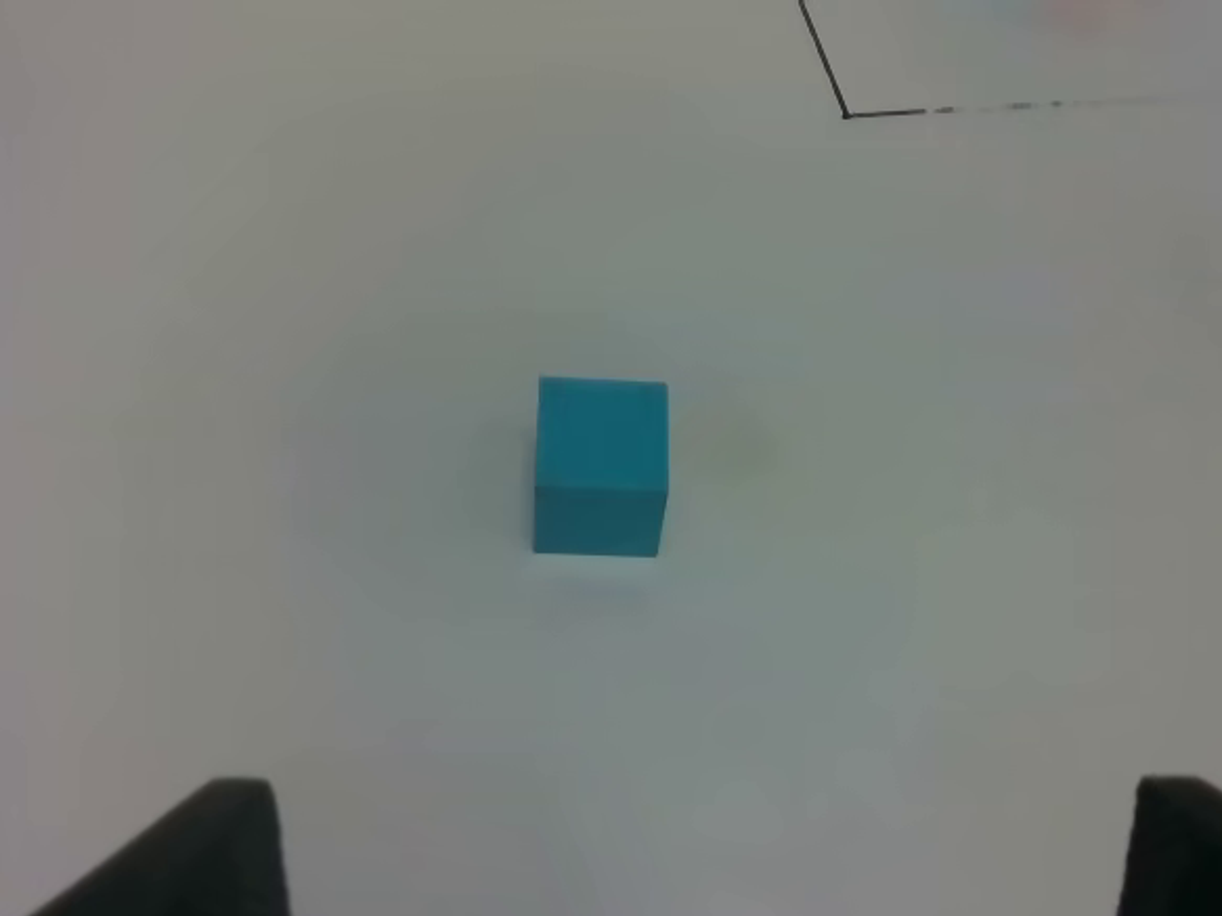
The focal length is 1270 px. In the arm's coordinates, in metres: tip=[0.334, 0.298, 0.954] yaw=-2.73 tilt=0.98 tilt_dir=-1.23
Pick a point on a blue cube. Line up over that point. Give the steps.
Blue cube: at (602, 468)
Where the gripper would land: below the image
Offset right in the image ≈ -0.005 m
Offset up in the image ≈ 0.166 m
Image right, in the arm's axes = (cos(yaw), sin(yaw)) = (cos(-2.73), sin(-2.73)) = (-0.916, -0.400)
Image up, in the arm's axes = (-sin(yaw), cos(yaw)) = (0.400, -0.916)
Move = offset right · image right + offset up · image up = -0.005 · (-0.916, -0.400) + 0.166 · (0.400, -0.916) = (0.071, -0.150) m
New position = tip + move = (0.334, 0.298) + (0.071, -0.150) = (0.405, 0.148) m
Distance to move = √(0.071² + (-0.150)²) = 0.166 m
Already lined up (within 0.02 m)? 0.166 ≥ 0.02, so no
